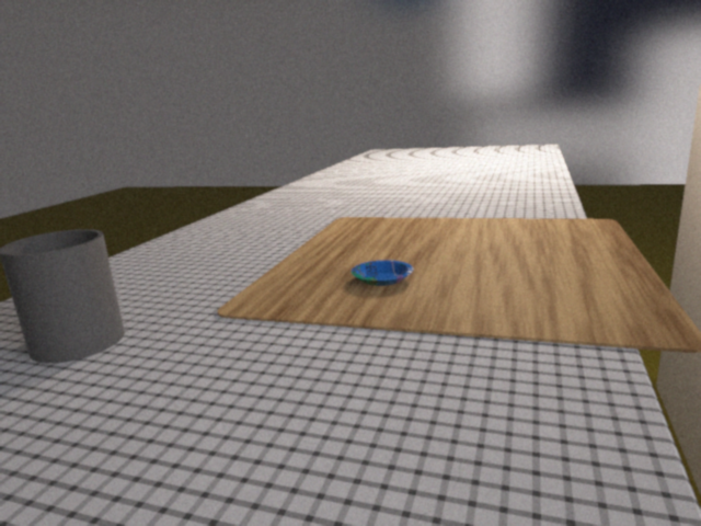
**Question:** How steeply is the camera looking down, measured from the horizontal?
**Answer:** approximately 18°

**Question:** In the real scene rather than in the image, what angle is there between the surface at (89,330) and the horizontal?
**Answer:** approximately 90°

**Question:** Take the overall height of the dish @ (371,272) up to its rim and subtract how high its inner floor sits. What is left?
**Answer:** approximately 7 mm

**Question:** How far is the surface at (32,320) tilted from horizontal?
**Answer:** approximately 90°

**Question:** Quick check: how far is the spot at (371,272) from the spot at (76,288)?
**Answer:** approximately 245 mm

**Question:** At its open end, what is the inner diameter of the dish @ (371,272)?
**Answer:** approximately 47 mm

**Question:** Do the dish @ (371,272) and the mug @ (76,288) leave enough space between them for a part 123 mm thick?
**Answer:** yes

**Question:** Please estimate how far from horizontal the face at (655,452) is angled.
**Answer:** approximately 0°

